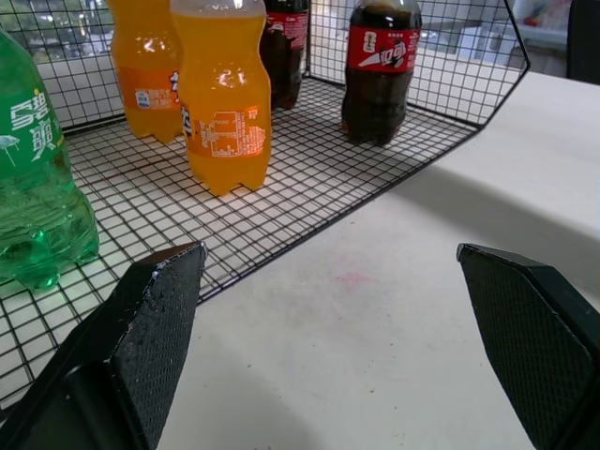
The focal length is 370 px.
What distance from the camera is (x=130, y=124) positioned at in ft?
1.08

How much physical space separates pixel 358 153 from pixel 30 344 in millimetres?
276

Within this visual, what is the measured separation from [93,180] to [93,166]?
2.3cm

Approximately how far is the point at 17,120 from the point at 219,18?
12.0cm

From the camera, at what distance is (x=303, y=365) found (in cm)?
16.8

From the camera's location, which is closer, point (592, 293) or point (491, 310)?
point (491, 310)

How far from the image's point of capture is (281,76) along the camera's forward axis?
38.1cm

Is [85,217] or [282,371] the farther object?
[85,217]

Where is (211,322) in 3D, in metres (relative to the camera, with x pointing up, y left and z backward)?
(-0.048, 0.044, -0.185)

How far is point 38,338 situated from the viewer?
174mm

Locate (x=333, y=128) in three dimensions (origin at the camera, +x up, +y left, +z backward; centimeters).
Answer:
(10.1, -3.5, -38.1)

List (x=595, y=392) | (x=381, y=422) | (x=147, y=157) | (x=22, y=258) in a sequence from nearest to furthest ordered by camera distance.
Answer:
1. (x=595, y=392)
2. (x=381, y=422)
3. (x=22, y=258)
4. (x=147, y=157)

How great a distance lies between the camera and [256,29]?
225 mm

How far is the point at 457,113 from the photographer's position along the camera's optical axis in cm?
41.5

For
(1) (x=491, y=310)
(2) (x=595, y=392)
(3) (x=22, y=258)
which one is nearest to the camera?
(2) (x=595, y=392)

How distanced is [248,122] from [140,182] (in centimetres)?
10.5

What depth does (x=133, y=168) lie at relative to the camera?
30.1 cm

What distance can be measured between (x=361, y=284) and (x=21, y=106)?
0.18 meters

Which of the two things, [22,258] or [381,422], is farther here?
[22,258]

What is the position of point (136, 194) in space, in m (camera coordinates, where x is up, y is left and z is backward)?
(0.024, 0.121, -0.273)

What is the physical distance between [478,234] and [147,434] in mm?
236

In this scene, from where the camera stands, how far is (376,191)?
0.29 m

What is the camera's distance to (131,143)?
1.094ft
